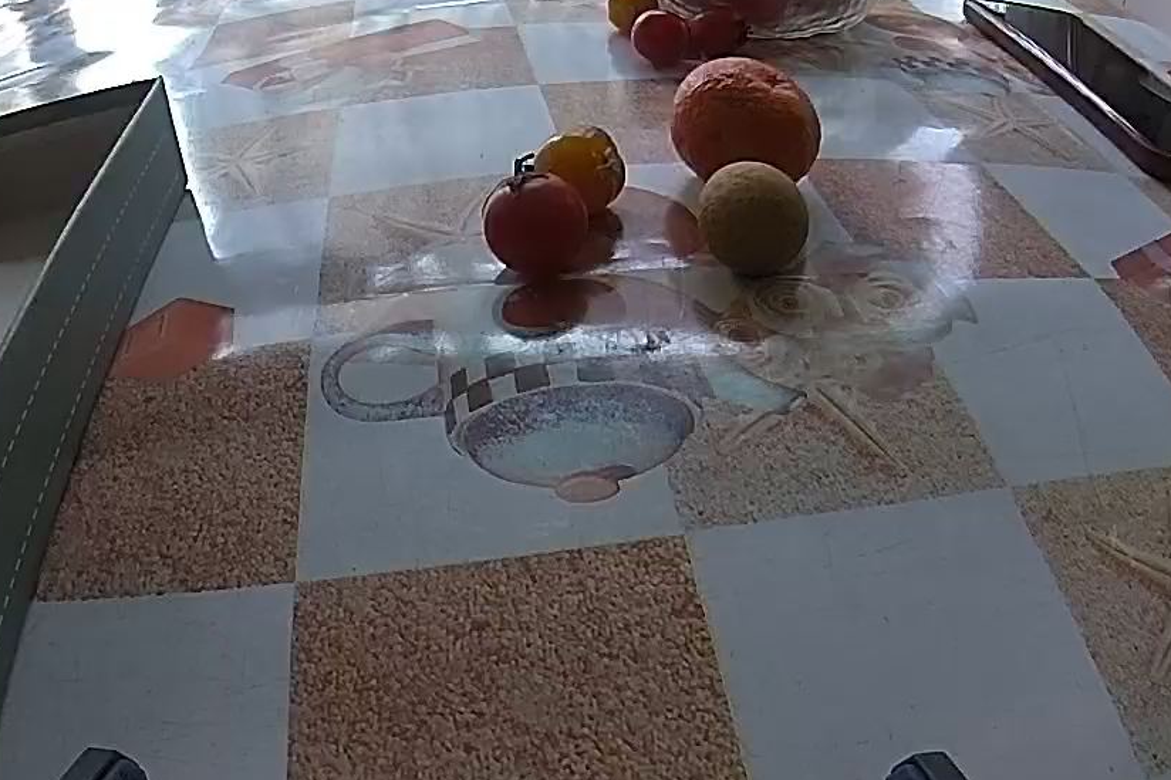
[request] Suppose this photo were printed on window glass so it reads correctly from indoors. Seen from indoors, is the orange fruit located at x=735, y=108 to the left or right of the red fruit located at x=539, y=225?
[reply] right
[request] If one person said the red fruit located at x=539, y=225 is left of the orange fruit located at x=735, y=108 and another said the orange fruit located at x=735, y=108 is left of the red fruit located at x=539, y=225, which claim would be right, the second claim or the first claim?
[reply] the first claim
